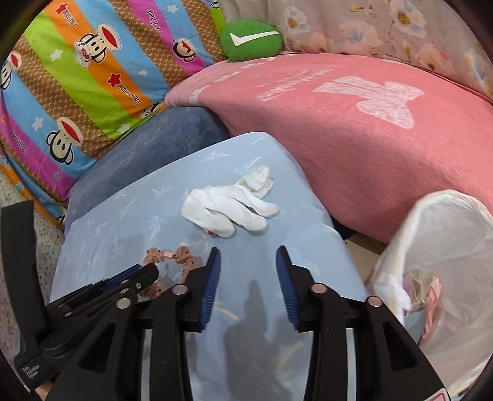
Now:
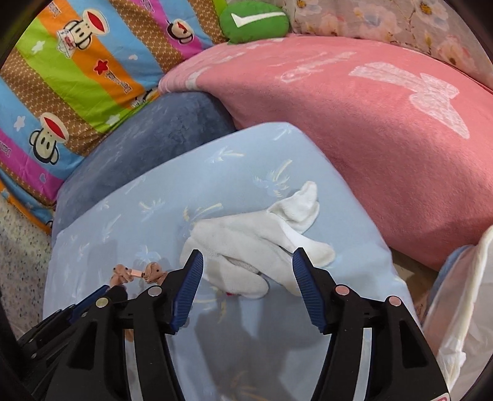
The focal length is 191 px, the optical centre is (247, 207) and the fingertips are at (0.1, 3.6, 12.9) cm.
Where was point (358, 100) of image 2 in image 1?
[314, 111]
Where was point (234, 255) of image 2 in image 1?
[214, 208]
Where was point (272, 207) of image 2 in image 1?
[240, 181]
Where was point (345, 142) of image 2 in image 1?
[308, 144]
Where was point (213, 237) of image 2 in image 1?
[201, 197]
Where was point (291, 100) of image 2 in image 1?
[268, 114]
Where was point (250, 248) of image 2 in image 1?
[224, 204]
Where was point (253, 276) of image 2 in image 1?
[226, 222]
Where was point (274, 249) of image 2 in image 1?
[238, 204]
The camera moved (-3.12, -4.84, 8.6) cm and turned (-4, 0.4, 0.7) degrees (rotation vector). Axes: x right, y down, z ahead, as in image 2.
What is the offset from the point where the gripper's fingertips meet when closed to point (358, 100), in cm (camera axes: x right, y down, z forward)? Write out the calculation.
Match in image 1: (314, 111)
Lens distortion: too large to triangulate
Depth ≈ 18.5 cm
Right of the camera ≈ 14.1 cm
Down from the camera ≈ -13.6 cm
From the fingertips = (right, down, depth) - fingertips = (14.1, -13.6, 18.5) - (0.1, 3.6, 12.9) = (14.0, -17.2, 5.6) cm
Between the fingers? no
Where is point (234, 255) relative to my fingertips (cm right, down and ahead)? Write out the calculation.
Match in image 1: (214, 208)
Lens distortion: small
With the camera's turn undone = (214, 208) rotated by (4, -0.4, -0.7) degrees = (212, 195)
Parallax in y = 195 - 255 = -60 px
Pixels from centre = 195 - 207 = -12 px
Depth = (focal length · move down - pixels from centre · move ahead) / parallax = (191 · (-4.84) - (-12) · 8.6) / (-60) = (-924.44 - (-103.2)) / (-60) = -821.24 / (-60) = 13.7 cm
Right of the camera = (x - centre x) · depth / focal length = (234 - 247) · 13.7 / 191 = -0.9 cm
Down from the camera = (y - centre y) · depth / focal length = (255 - 207) · 13.7 / 191 = 3.4 cm
From the fingertips = (right, down, depth) - fingertips = (-0.9, 3.4, 13.7) - (0.1, 3.6, 12.9) = (-1.0, -0.2, 0.8) cm
Between the fingers? maybe
